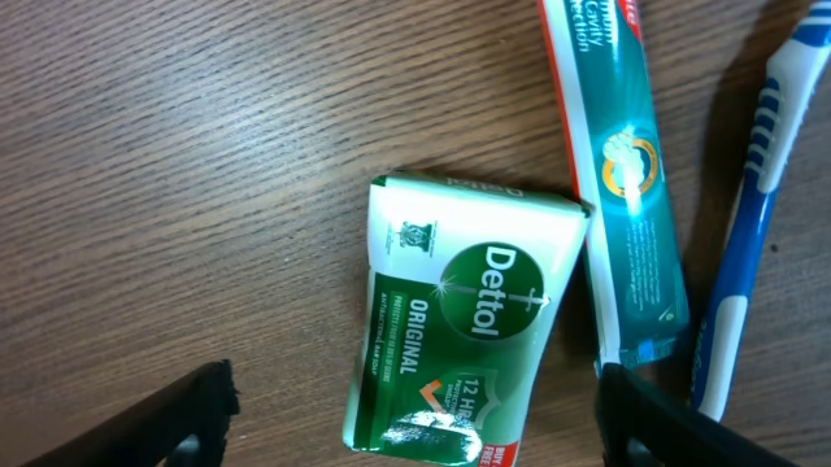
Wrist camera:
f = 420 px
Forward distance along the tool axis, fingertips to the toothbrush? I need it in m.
Roughly 0.044m
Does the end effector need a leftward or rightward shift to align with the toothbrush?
Right
